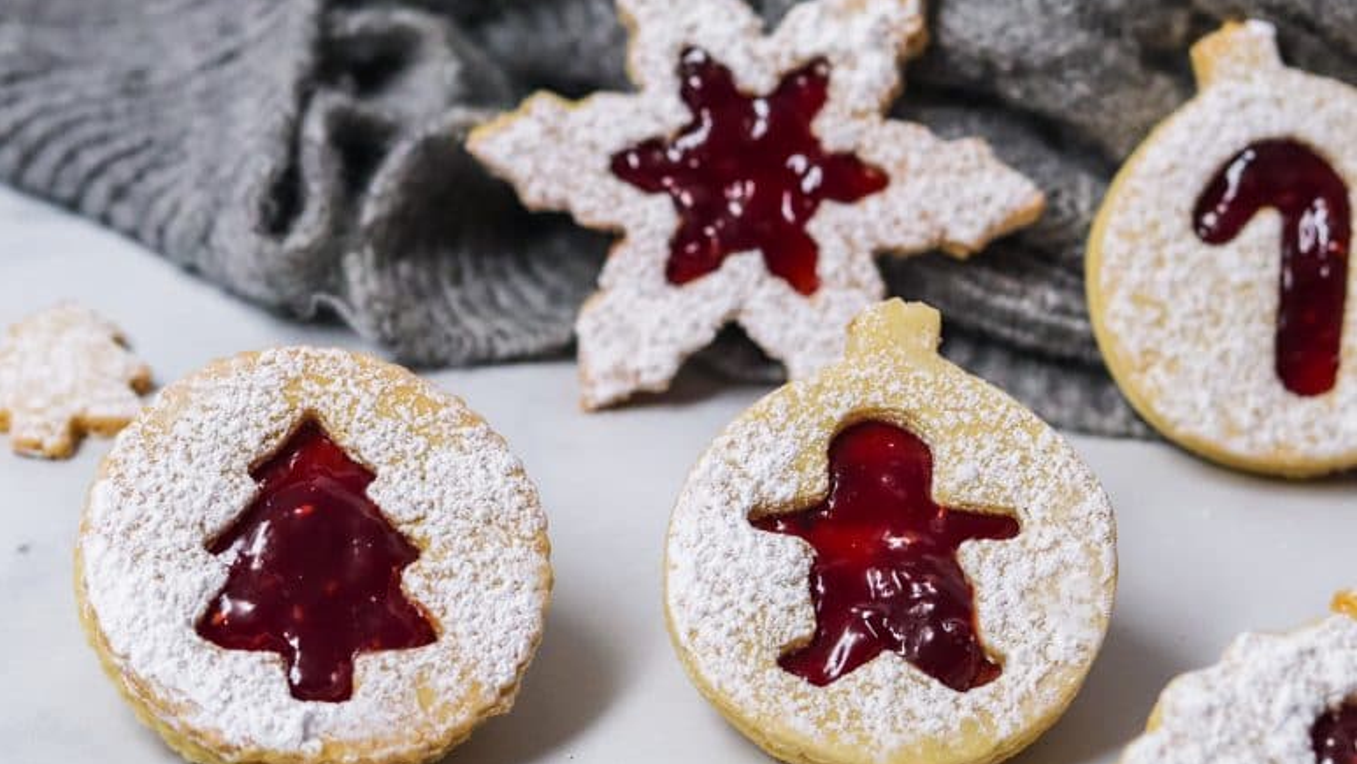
What's the camera's distance to the spot at pixel [959, 257] in inches? 19.3 in
Quick one: depth of the snowflake cookie located at [746, 167] in inches? 19.5 in
Does the camera see the round cookie with tree cutout located at [311, 569] from a shorter distance than the small tree-shaped cookie located at [51, 383]? Yes
